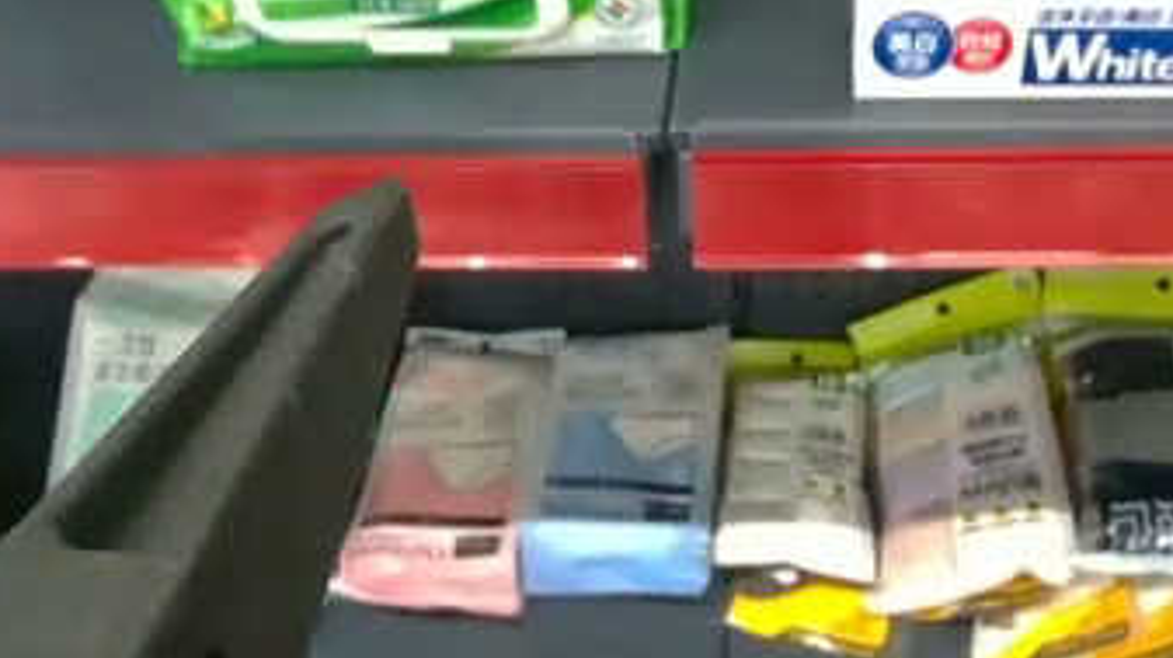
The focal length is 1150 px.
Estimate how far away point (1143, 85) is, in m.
0.38
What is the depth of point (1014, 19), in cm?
36.2
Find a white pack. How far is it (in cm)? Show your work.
Position in the image: (798, 506)
Endpoints: (725, 480), (864, 480)
Size in pixels = 864 - 725 = 139 px
True size ≈ 9.0 cm
Distance from the camera = focal length * true size / size in pixels = 1150 * 9.0 / 139 = 74.5 cm
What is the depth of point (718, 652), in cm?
69.8
